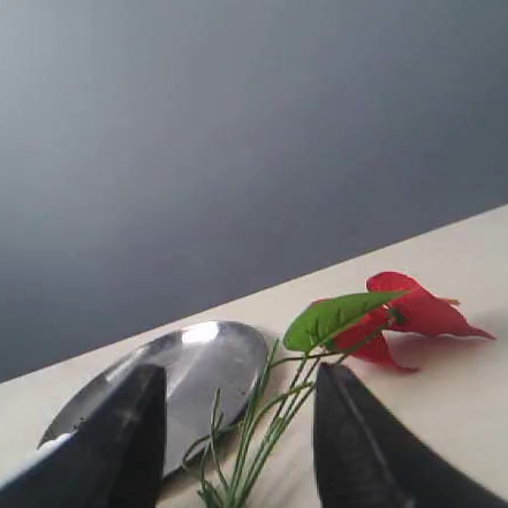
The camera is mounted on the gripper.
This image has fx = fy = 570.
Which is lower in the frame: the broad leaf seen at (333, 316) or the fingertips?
the fingertips
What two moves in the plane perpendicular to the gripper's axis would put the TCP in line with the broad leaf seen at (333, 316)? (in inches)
2.9 inches right, 5.1 inches down
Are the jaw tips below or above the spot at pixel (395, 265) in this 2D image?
below
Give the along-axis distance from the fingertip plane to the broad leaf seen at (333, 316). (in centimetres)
29.8 centimetres
